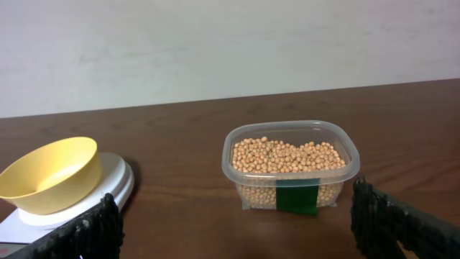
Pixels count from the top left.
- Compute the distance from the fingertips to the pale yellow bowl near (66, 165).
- 0.351 meters
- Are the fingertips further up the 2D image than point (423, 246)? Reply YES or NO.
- YES
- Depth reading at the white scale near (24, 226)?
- 0.294 meters
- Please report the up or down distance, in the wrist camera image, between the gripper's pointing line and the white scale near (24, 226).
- Down by 0.165 meters
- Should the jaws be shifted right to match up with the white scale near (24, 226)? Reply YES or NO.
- NO
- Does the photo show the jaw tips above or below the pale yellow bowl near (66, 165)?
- Below
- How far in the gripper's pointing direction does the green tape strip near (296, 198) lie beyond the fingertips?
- 0.142 meters
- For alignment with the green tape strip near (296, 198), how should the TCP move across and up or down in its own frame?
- Right by 0.079 meters; down by 0.116 meters
